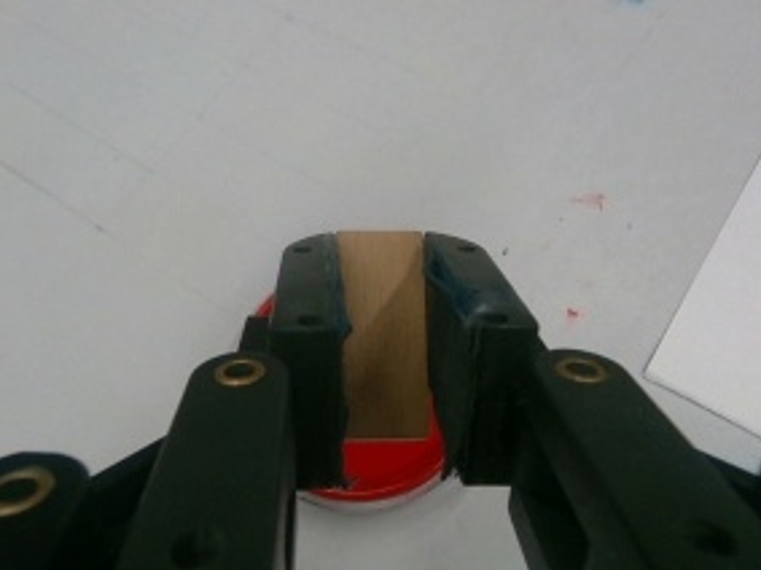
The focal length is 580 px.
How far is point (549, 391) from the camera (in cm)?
7.5
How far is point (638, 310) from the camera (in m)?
0.187
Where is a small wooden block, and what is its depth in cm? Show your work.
Position in the image: (383, 256)
Edges: (380, 233), (389, 437)
Size in the image = √((389 − 380)² + (437 − 233)²) = 204 px
Physical size ≈ 3.7 cm
Distance = focal length × physical size ÷ size in the image = 580 × 3.7 ÷ 204 = 10.5 cm
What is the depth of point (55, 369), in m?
0.204
